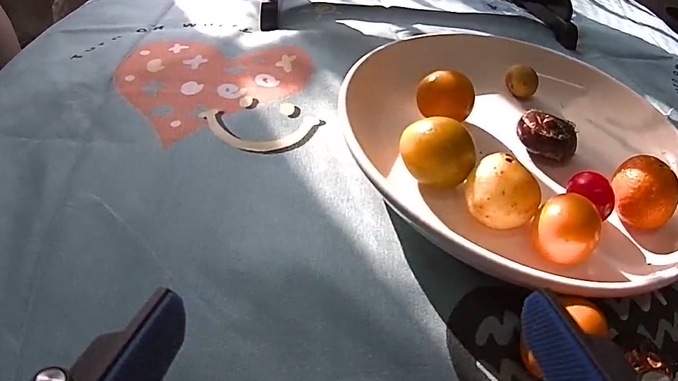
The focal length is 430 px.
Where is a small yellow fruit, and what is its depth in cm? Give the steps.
Position in the image: (501, 191)
Edge pixels: (477, 220), (526, 167)
Apparent size = √((526 − 477)² + (220 − 167)²) = 72 px
Real size ≈ 3.5 cm
Distance = focal length × real size / apparent size = 430 × 3.5 / 72 = 20.9 cm
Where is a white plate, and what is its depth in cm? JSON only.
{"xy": [618, 125], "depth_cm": 30.0}
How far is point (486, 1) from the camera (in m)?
0.533
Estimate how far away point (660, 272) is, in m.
0.163
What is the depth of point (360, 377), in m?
0.157
